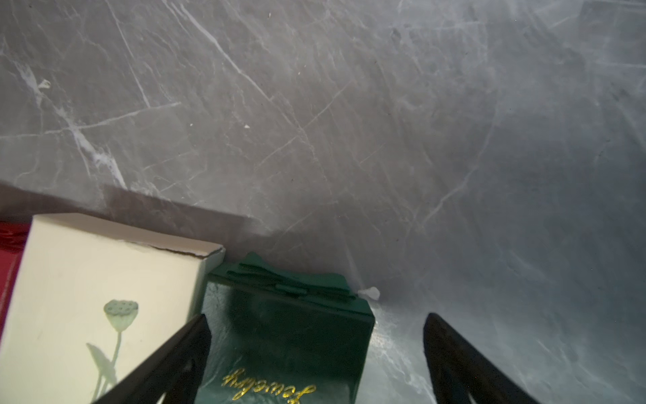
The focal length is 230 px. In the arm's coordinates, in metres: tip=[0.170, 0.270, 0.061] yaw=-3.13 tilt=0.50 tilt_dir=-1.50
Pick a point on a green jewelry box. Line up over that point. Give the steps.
Green jewelry box: at (290, 324)
Where the gripper would land: (318, 313)
Error right in the picture ≈ -0.013 m
Error up in the picture ≈ -0.005 m
Picture right, in the arm's axes = (cos(yaw), sin(yaw)) = (cos(-3.13), sin(-3.13)) = (-1.000, -0.012)
Picture up, in the arm's axes = (-sin(yaw), cos(yaw)) = (0.012, -1.000)
Move = error right × picture right + error up × picture up = -0.013 × (-1.000, -0.012) + (-0.005) × (0.012, -1.000) = (0.013, 0.005) m
New position = tip + move = (0.170, 0.270) + (0.013, 0.005) = (0.183, 0.275) m
Length of the move = √(0.013² + 0.005²) = 0.014 m
Lined up to begin with (within 0.02 m)? 0.014 < 0.02, so yes
